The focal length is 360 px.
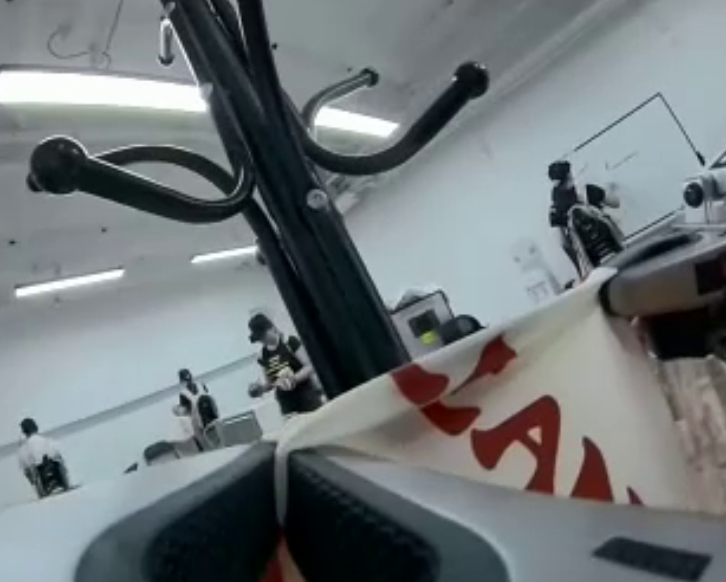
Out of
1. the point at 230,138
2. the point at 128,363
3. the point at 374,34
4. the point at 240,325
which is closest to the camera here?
the point at 230,138

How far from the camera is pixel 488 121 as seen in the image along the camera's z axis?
410.1 cm

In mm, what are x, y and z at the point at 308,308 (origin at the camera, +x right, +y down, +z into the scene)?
(-29, 10, 189)

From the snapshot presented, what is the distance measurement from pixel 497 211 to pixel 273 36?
3102mm

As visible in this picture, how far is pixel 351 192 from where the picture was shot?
4.806 meters

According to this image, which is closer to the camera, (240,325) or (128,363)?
(128,363)

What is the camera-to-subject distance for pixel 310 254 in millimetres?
183

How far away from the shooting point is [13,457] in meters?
2.673

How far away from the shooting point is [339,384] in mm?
188

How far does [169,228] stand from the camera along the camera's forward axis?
412.0 cm

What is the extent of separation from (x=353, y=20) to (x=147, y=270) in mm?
4202

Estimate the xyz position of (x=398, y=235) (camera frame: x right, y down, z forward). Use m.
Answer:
(0.505, -0.771, 5.029)

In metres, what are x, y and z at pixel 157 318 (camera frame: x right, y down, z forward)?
(-3.006, 0.431, 4.663)

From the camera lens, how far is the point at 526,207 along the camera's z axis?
4051mm

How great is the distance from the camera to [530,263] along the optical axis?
4126 millimetres

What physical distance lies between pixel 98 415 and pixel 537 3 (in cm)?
727.8

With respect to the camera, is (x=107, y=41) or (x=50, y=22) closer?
(x=50, y=22)

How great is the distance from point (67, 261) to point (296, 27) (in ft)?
11.983

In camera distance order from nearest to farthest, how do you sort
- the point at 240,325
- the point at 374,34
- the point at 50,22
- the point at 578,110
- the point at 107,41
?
the point at 50,22, the point at 107,41, the point at 374,34, the point at 578,110, the point at 240,325

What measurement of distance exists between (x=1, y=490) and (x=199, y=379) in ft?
10.115

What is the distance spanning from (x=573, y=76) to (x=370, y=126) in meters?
2.443

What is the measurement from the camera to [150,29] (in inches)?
72.16

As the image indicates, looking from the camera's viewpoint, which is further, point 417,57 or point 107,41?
point 417,57
